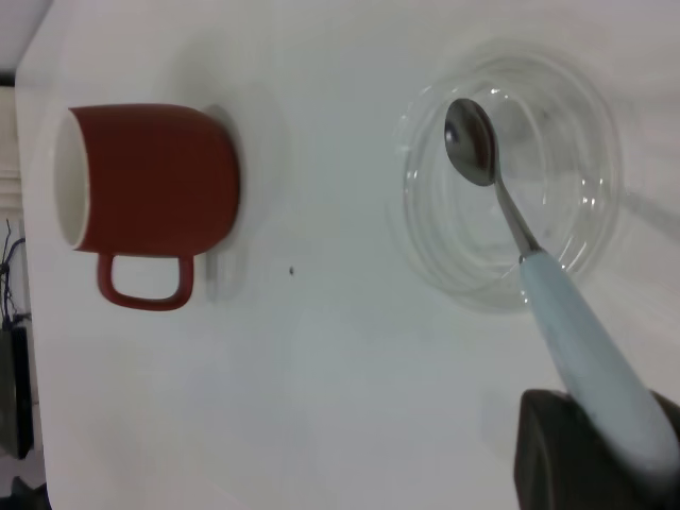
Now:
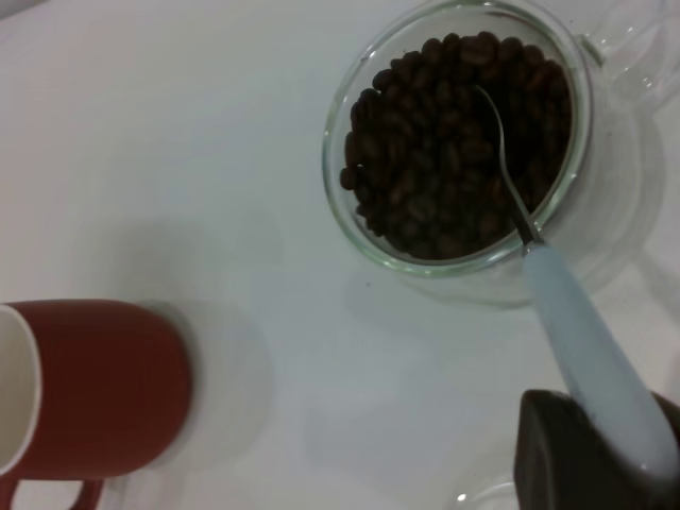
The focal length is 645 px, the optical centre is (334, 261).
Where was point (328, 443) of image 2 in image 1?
[331, 157]
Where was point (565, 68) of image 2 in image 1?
out of view
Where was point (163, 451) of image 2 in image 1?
[230, 227]
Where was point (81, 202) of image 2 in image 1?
[149, 60]
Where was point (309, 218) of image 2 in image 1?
out of view
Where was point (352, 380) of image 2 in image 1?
[337, 92]
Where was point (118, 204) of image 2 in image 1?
[170, 45]
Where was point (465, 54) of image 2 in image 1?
out of view
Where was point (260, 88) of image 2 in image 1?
out of view
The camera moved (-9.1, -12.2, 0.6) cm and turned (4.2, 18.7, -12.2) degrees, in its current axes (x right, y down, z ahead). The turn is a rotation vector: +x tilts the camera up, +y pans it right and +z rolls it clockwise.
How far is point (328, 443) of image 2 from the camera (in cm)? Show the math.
In image 1: (331, 157)
Lens distortion: small
Corrected for the turn = (331, 157) rotated by (-4.2, -18.7, 12.2) degrees = (134, 180)
Disparity in y = 180 - 443 = -263 px
Pixels from centre = 180 - 261 = -81 px
Depth = (focal length * move down - pixels from centre * move ahead) / disparity = (645 * (-12.2) - (-81) * 0.6) / (-263) = (-7869 - (-48.6)) / (-263) = -7820.4 / (-263) = 29.7 cm
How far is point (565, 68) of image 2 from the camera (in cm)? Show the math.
In image 1: out of view, so can't triangulate
Estimated depth: about 17.8 cm
